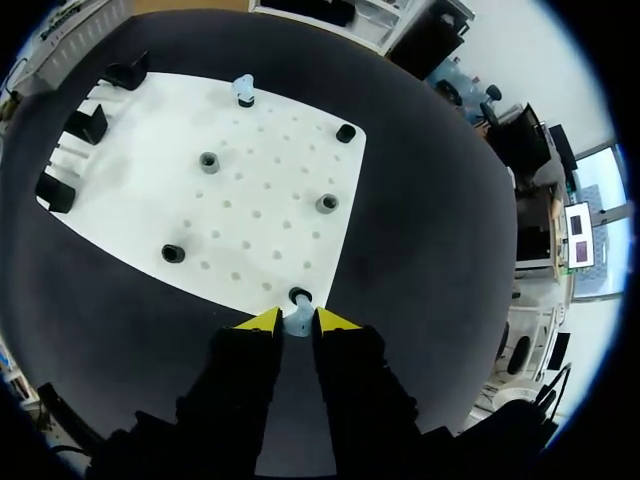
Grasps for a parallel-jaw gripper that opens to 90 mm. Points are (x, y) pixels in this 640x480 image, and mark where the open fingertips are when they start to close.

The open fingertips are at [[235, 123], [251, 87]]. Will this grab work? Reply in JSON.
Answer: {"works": true}

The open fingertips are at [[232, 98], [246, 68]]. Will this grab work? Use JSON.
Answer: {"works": false, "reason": "finger_hits_object"}

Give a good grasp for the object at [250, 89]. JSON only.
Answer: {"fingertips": [[223, 98], [265, 108]]}

